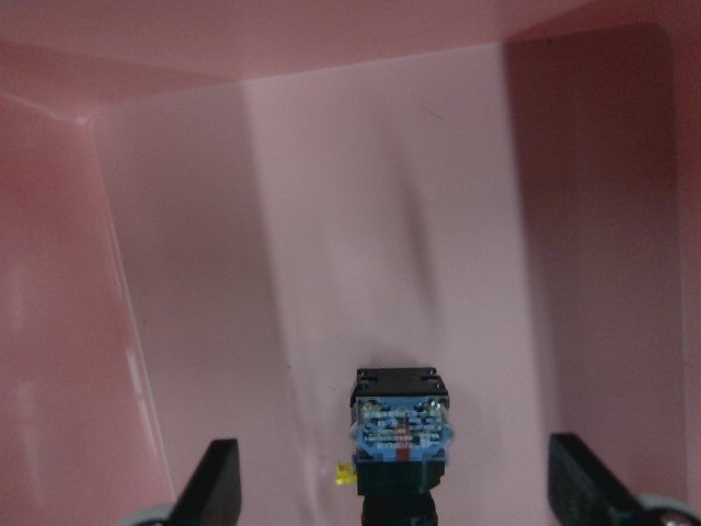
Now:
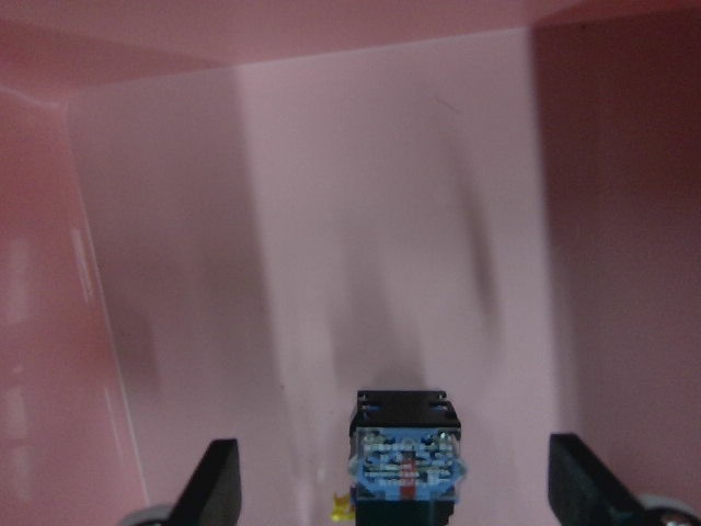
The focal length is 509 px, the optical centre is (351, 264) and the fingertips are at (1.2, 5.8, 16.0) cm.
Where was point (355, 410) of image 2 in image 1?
[355, 385]
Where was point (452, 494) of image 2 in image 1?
[442, 456]
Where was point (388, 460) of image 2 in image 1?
[384, 426]
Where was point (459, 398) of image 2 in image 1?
[448, 375]
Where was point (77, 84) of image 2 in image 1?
[99, 100]
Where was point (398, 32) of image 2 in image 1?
[387, 49]
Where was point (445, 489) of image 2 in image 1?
[435, 451]
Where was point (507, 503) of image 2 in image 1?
[494, 468]
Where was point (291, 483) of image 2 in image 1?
[298, 454]
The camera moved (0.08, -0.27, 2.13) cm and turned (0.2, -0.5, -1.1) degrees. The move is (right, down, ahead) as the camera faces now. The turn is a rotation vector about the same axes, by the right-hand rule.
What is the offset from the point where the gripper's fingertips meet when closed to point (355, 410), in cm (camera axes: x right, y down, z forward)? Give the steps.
Same point in image 1: (355, 385)
Lens distortion: small
With the camera's turn undone = (355, 385) rotated by (-0.2, 0.5, 1.1) degrees = (357, 387)
Parallax in y = 387 - 410 = -23 px
Pixels from centre = 387 - 264 = 123 px
Depth = (focal length * move down - pixels from centre * move ahead) / parallax = (509 * (-0.27) - 123 * 2.13) / (-23) = (-137.43 - 261.99) / (-23) = -399.42 / (-23) = 17.4 cm
Right of the camera = (x - centre x) * depth / focal length = (355 - 351) * 17.4 / 509 = 0.1 cm
Down from the camera = (y - centre y) * depth / focal length = (410 - 264) * 17.4 / 509 = 5.0 cm
Offset = (right, down, depth) - fingertips = (0.1, 5.0, 17.4) - (1.2, 5.8, 16.0) = (-1.1, -0.8, 1.4) cm
Would the fingertips close on that exact spot? maybe
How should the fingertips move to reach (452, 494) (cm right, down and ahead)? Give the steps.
Same point in image 1: (442, 456)
Lens distortion: small
With the camera's turn undone = (442, 456) rotated by (-0.2, 0.5, 1.1) degrees = (443, 460)
Parallax in y = 460 - 494 = -34 px
Pixels from centre = 460 - 264 = 196 px
Depth = (focal length * move down - pixels from centre * move ahead) / parallax = (509 * (-0.27) - 196 * 2.13) / (-34) = (-137.43 - 417.48) / (-34) = -554.91 / (-34) = 16.3 cm
Right of the camera = (x - centre x) * depth / focal length = (452 - 351) * 16.3 / 509 = 3.2 cm
Down from the camera = (y - centre y) * depth / focal length = (494 - 264) * 16.3 / 509 = 7.4 cm
Offset = (right, down, depth) - fingertips = (3.2, 7.4, 16.3) - (1.2, 5.8, 16.0) = (2.0, 1.6, 0.3) cm
Would the fingertips close on that exact spot? maybe
